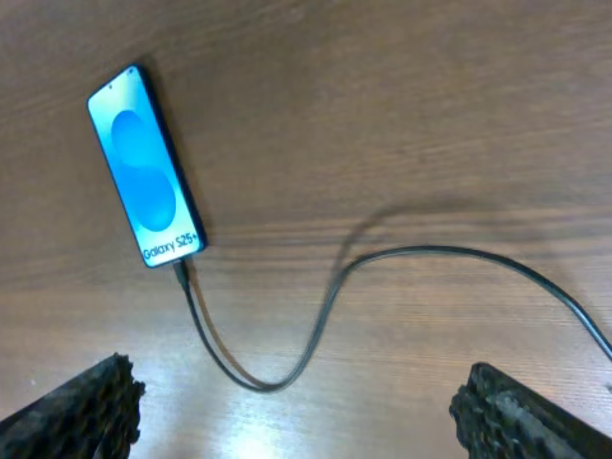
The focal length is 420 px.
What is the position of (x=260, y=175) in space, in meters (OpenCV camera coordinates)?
(-0.033, -0.040, 0.302)

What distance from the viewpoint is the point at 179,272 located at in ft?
1.16

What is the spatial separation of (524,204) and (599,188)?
0.04 m

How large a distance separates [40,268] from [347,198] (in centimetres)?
37.6

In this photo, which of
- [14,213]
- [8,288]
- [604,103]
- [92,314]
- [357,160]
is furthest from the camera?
[8,288]

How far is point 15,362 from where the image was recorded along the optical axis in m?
0.52

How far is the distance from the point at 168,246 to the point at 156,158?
0.07m

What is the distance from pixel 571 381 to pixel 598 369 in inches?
0.63

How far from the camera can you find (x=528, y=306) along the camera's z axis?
0.787 ft

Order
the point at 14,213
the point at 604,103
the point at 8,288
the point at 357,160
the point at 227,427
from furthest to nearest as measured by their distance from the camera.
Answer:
the point at 8,288 > the point at 14,213 > the point at 227,427 > the point at 357,160 > the point at 604,103

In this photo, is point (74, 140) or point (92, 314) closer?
point (74, 140)

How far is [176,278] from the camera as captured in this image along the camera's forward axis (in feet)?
1.19

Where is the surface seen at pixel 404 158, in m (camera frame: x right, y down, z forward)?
(0.061, -0.043, 0.254)

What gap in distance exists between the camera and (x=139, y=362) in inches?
16.13

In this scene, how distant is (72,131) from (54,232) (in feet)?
0.37

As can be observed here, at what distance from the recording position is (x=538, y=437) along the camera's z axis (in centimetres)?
6.6

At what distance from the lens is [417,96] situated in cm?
24.3

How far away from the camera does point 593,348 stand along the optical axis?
9.03 inches

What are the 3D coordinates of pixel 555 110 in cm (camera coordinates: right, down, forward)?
(13.0, -6.2, 21.5)

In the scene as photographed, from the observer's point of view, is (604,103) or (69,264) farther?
(69,264)

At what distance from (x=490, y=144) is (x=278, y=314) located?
0.19 m

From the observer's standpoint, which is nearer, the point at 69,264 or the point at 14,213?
the point at 69,264

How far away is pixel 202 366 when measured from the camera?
0.37 metres
